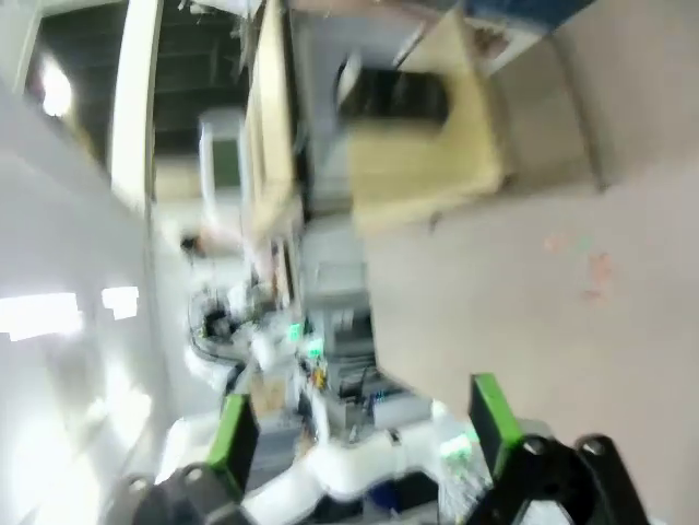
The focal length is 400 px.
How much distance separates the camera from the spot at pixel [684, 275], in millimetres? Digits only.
280

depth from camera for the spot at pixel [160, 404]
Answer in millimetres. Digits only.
4714

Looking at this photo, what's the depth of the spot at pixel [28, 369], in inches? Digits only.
70.4

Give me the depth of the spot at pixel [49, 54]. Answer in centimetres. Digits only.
375.1

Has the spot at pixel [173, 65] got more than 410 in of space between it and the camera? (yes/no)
No.

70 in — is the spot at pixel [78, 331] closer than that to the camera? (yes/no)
No.

